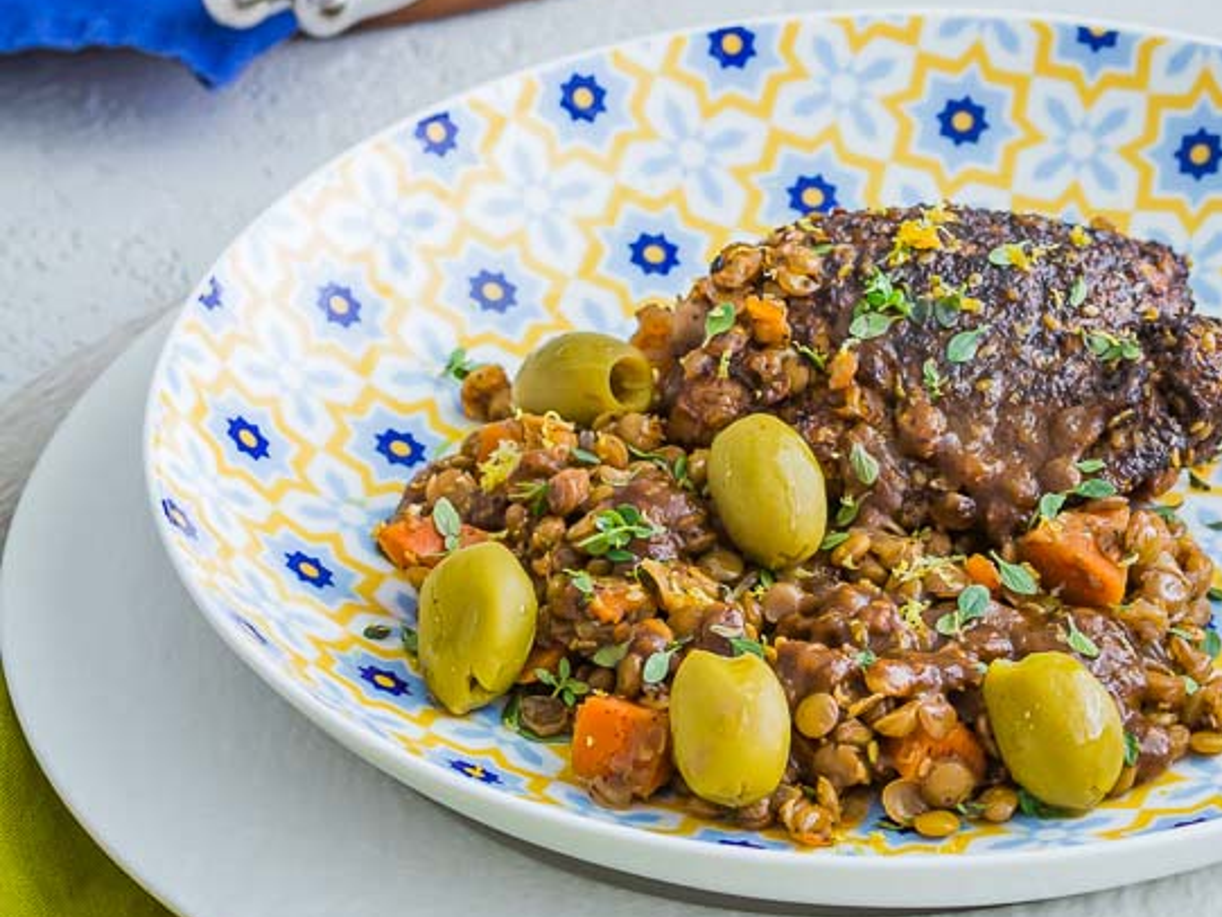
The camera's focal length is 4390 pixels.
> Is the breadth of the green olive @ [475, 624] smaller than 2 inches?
yes
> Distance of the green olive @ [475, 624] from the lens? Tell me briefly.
From the lens, the green olive @ [475, 624] is about 0.649 meters away.
